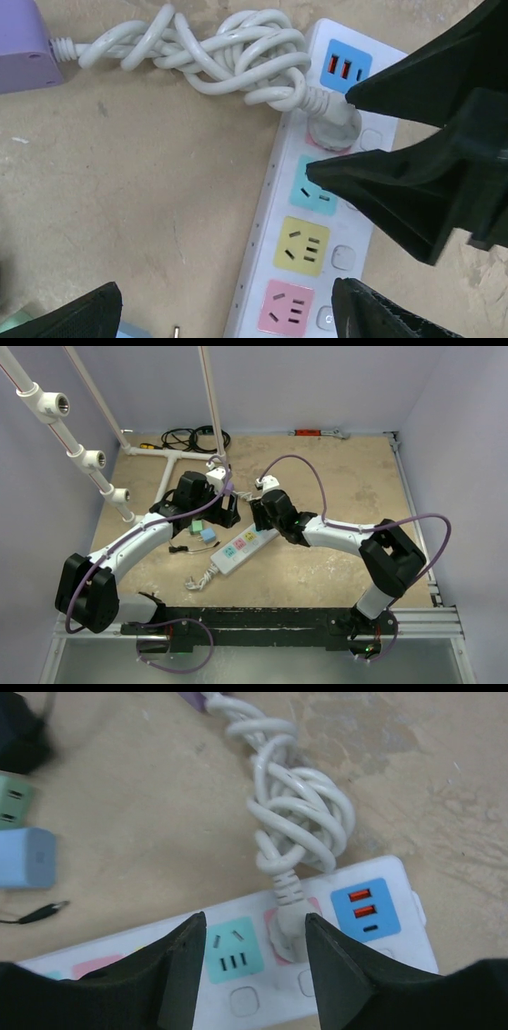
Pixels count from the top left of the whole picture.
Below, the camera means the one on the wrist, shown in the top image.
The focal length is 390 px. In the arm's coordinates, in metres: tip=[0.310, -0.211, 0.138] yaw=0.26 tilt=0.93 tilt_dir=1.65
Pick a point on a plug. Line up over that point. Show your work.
Plug: pixel (335, 135)
Going straight down, the gripper lands at: (196, 267)
Offset right in the image ≈ 0.082 m
Offset up in the image ≈ 0.087 m
Image right, in the arm's axes = (cos(yaw), sin(yaw)) = (cos(0.26), sin(0.26)) = (0.966, 0.257)
Image up, in the arm's axes = (-sin(yaw), cos(yaw)) = (-0.257, 0.966)
Move = offset right * image right + offset up * image up = 0.082 * (0.966, 0.257) + 0.087 * (-0.257, 0.966) = (0.057, 0.105) m
Target = tip + move = (0.310, -0.211) + (0.057, 0.105) = (0.367, -0.106) m
Length of the move = sqrt(0.057^2 + 0.105^2) = 0.119 m
Already lined up (within 0.02 m)? 0.119 >= 0.02, so no
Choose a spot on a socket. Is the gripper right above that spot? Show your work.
Socket: pixel (305, 246)
Going straight down, the gripper lands at: (196, 267)
Offset right in the image ≈ 0.067 m
Offset up in the image ≈ 0.015 m
Image right, in the arm's axes = (cos(yaw), sin(yaw)) = (cos(0.26), sin(0.26)) = (0.966, 0.257)
Image up, in the arm's axes = (-sin(yaw), cos(yaw)) = (-0.257, 0.966)
Move = offset right * image right + offset up * image up = 0.067 * (0.966, 0.257) + 0.015 * (-0.257, 0.966) = (0.061, 0.032) m
Target = tip + move = (0.310, -0.211) + (0.061, 0.032) = (0.371, -0.179) m
Length of the move = sqrt(0.061^2 + 0.032^2) = 0.069 m
Lined up (within 0.02 m)? 0.069 >= 0.02, so no
